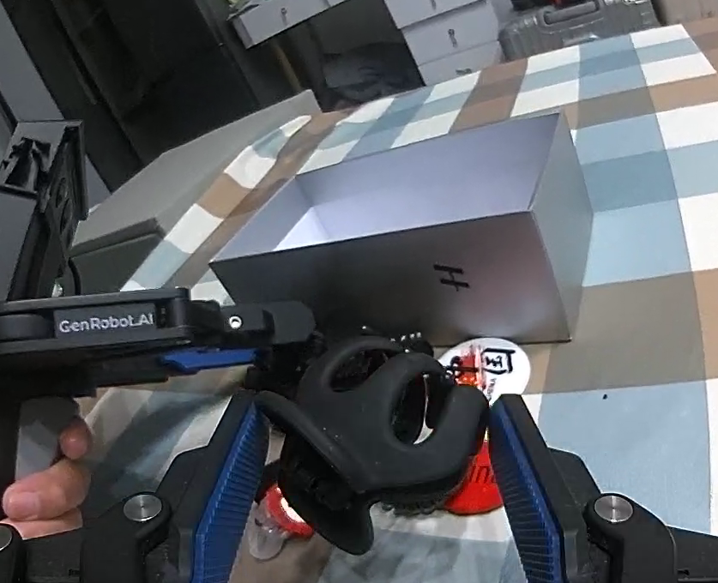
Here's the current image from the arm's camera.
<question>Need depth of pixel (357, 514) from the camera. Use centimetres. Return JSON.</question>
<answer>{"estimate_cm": 10.6}</answer>
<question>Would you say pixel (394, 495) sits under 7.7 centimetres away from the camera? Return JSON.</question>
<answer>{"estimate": false}</answer>
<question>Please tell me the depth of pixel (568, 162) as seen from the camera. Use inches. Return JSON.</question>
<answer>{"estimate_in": 9.0}</answer>
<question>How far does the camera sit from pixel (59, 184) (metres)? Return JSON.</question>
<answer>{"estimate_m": 0.200}</answer>
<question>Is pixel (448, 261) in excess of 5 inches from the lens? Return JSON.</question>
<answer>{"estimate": true}</answer>
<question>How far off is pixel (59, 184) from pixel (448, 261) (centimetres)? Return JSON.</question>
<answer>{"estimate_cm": 16.9}</answer>
